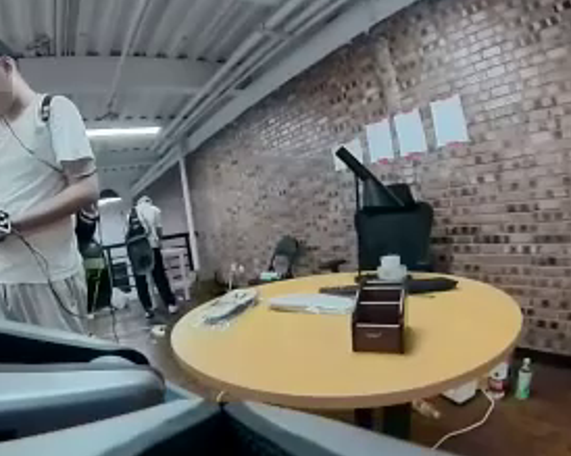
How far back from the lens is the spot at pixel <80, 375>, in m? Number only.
0.080

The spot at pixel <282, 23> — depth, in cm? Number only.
245.3

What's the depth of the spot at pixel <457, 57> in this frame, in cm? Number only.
185.9

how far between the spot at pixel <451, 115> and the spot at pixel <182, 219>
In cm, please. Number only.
434.2

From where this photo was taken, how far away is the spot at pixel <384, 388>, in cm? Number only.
47.4

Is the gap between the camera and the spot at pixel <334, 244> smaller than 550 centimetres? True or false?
True

